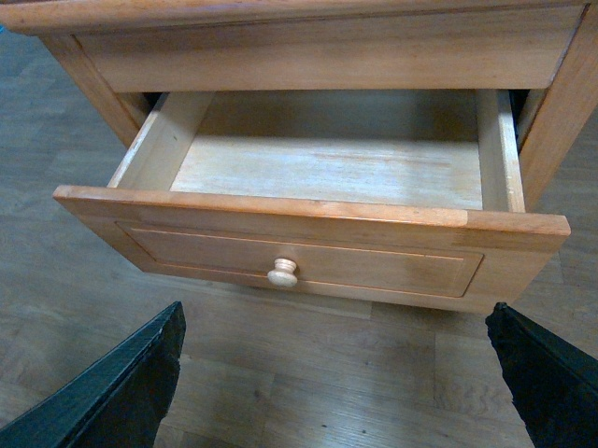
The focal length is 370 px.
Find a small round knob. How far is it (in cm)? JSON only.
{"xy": [282, 273], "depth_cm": 29.7}
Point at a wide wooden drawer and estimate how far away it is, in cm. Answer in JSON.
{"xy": [308, 257], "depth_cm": 29.4}
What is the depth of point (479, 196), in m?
0.35
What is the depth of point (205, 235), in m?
0.30
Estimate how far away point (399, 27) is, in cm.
24.1
